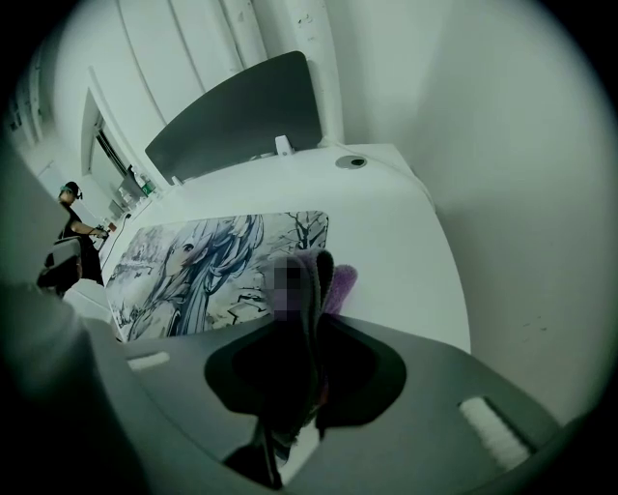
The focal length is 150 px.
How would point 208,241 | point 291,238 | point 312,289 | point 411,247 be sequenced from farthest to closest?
point 208,241 > point 291,238 > point 411,247 > point 312,289

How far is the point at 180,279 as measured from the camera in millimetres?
187

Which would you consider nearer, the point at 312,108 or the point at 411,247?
the point at 411,247

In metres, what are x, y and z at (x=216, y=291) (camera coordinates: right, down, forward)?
(-0.118, 0.063, 0.162)

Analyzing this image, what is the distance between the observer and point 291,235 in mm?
192

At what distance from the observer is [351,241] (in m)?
0.167

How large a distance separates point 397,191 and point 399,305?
17.4 cm

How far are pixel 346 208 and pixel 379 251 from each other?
82 millimetres

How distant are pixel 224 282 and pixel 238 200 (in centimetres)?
18.9

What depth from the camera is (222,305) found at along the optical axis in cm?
14.9

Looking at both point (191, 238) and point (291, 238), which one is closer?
point (291, 238)

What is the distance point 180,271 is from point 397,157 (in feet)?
1.609

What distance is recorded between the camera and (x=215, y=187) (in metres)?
0.379

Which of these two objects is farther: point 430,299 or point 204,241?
point 204,241

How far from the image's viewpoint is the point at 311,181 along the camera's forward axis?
268 millimetres

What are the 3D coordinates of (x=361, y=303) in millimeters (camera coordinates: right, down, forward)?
(48, 56, 124)

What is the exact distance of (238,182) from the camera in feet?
1.149

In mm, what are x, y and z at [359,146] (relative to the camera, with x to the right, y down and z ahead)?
(134, -256, 338)

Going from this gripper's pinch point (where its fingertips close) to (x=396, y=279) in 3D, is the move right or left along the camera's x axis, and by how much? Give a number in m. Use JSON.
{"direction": "right", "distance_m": 0.093}

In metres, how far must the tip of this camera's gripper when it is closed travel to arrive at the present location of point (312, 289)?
0.026

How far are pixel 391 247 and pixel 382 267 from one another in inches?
1.13

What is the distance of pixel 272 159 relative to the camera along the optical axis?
1.308ft

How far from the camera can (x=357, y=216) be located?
0.189m

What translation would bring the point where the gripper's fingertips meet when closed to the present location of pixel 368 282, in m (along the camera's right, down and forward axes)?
(0.065, -0.013, 0.028)

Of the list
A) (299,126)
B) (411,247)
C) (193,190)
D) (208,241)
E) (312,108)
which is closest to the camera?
(411,247)

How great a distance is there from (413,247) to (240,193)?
1.103ft

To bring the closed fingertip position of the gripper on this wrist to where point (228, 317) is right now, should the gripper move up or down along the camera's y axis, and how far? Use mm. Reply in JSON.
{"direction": "down", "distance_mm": 31}
